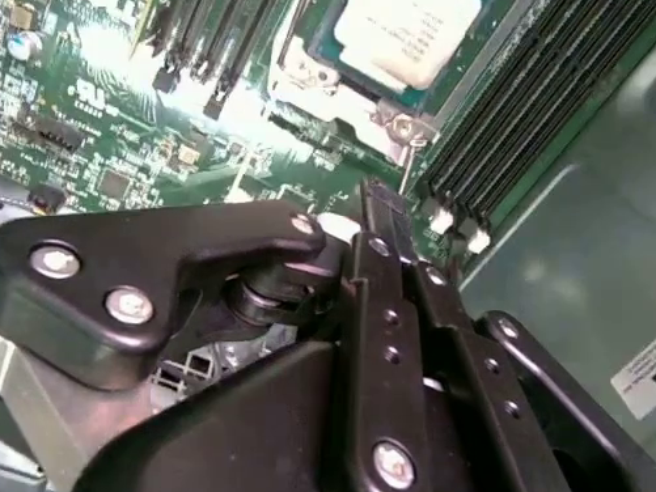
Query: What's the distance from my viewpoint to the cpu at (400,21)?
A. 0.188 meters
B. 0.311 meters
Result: A
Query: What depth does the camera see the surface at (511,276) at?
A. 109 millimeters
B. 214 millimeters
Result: B
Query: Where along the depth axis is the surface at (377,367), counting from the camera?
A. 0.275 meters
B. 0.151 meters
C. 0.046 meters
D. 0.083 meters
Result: D
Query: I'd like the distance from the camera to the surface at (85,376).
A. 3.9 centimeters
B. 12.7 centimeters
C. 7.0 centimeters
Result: C
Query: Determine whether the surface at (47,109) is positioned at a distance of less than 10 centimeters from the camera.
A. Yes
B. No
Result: B
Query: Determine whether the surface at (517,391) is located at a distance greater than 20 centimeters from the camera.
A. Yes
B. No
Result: B
